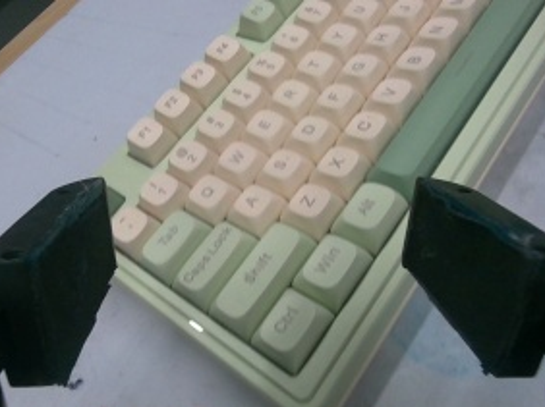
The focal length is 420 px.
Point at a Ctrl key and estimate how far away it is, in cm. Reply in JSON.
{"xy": [286, 336], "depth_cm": 12.6}
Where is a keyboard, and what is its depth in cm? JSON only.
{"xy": [350, 97], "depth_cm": 16.7}
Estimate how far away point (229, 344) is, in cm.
13.7
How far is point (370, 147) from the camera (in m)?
0.153
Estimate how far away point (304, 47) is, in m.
0.190
